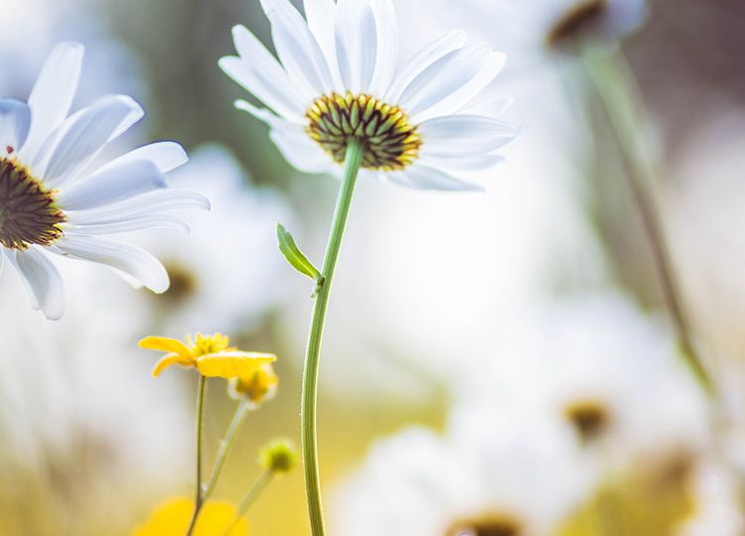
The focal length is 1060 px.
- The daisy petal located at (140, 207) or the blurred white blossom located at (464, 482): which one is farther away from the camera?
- The blurred white blossom.
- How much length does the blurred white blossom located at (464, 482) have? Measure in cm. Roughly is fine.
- 5 centimetres.
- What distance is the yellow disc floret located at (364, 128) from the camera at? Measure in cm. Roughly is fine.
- 15 centimetres.
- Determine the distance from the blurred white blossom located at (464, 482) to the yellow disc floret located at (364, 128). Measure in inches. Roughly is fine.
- 3 inches.
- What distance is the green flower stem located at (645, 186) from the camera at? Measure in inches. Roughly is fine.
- 9 inches.
